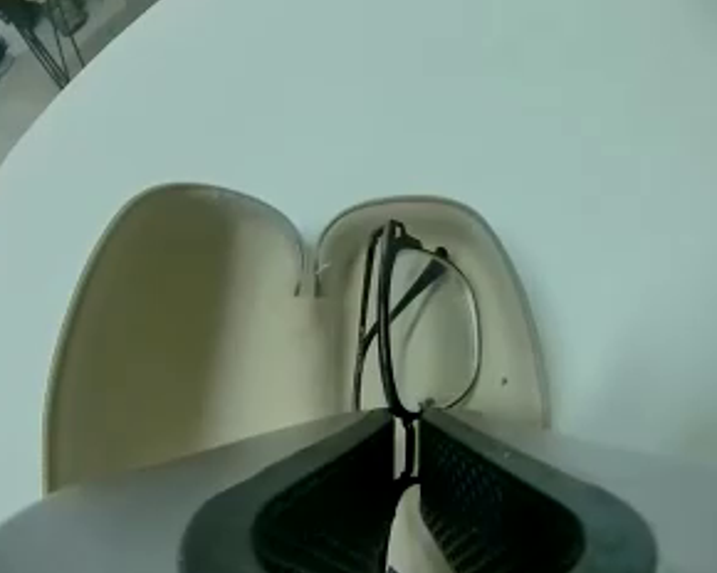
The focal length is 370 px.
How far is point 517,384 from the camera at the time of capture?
5.37 inches

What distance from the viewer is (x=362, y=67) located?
0.633 ft

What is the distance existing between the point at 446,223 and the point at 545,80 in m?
0.113

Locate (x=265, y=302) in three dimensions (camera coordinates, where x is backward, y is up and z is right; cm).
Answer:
(-15.0, -0.7, -3.7)

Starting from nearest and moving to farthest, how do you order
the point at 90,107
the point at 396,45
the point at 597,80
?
the point at 597,80 → the point at 396,45 → the point at 90,107

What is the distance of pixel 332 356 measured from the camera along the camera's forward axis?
0.485 ft

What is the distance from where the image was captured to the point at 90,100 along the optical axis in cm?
23.5

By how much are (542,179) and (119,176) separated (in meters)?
0.239

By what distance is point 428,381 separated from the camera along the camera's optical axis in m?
0.141

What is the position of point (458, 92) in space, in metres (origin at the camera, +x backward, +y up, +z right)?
(-0.177, 0.103, 0.052)

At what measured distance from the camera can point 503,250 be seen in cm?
14.6

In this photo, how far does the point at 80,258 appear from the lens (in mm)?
196

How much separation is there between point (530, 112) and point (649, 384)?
141 mm

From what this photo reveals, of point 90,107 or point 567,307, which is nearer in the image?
point 567,307

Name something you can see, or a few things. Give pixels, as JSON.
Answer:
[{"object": "open glasses case", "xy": [169, 322]}]

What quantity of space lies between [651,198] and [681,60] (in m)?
0.118

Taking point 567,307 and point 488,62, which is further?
point 488,62

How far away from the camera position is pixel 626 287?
13.7cm
